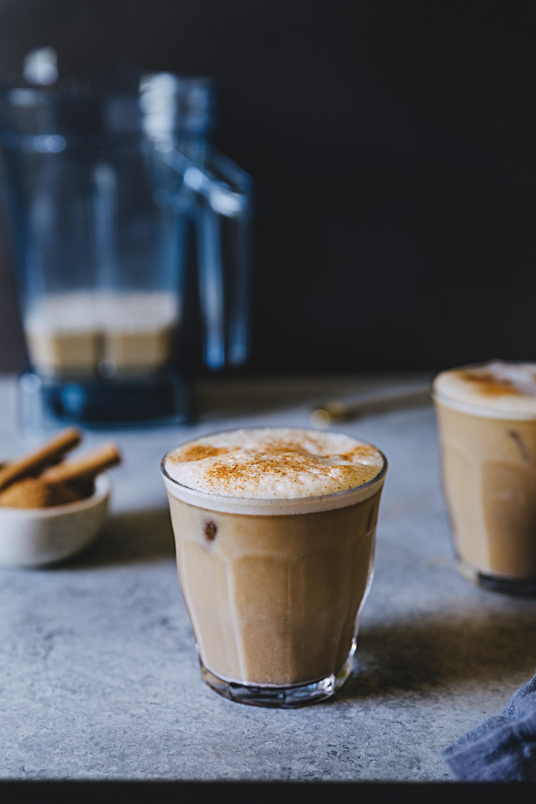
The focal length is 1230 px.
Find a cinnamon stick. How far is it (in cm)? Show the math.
Location: (83, 465)
Edges: (40, 480), (119, 452)
Span in pixels = sqrt((119 - 40)^2 + (480 - 452)^2) = 84 px
True span: about 4.5 cm
Distance = focal length * true span / span in pixels = 1230 * 4.5 / 84 = 65.9 cm
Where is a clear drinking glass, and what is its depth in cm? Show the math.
Location: (274, 587)
Edges: (274, 705), (277, 500)
Span in pixels = sqrt((277 - 274)^2 + (705 - 500)^2) = 205 px
True span: about 8.4 cm
Distance = focal length * true span / span in pixels = 1230 * 8.4 / 205 = 50.4 cm
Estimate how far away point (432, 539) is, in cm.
68.2
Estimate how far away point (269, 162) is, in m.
0.975
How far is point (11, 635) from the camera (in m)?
0.569
